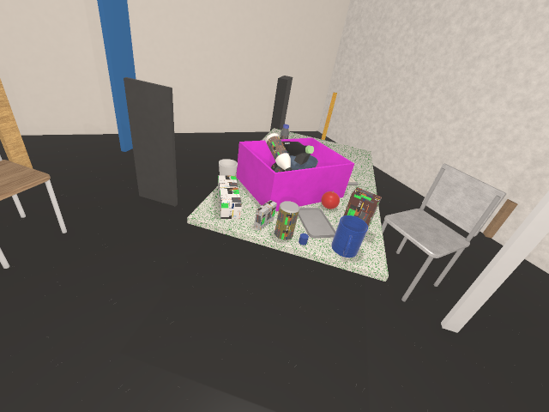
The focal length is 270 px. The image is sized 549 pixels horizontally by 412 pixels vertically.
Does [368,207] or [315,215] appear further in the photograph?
[315,215]

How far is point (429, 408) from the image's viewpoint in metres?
1.37

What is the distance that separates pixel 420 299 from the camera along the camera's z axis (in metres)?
1.97

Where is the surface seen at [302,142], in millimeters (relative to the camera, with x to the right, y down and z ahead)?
(136, -312, 1329)

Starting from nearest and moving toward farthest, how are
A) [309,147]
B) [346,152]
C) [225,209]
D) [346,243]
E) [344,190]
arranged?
[346,243] → [225,209] → [309,147] → [344,190] → [346,152]

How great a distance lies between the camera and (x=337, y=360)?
1497mm

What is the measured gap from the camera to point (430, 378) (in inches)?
58.97

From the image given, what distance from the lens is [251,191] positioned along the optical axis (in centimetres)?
113.7

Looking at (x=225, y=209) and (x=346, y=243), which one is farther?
(x=225, y=209)

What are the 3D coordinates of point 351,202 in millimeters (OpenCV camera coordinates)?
(270, -14, 956)

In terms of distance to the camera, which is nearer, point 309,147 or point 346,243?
point 346,243

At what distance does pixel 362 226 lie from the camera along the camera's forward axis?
912 millimetres

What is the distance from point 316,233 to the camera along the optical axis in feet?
3.23

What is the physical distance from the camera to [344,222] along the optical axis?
0.93 metres

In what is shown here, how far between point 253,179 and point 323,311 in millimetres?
1096

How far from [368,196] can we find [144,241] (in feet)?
5.61

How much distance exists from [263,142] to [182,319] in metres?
1.10

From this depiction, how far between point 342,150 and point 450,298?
54.48 inches

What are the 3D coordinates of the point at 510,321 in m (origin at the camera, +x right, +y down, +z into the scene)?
(1.677, 0.819, 1.929)

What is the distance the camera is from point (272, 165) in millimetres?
1266

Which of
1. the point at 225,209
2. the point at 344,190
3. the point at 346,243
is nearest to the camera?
the point at 346,243

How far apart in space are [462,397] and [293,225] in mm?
1434

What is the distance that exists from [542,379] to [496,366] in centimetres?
26.2
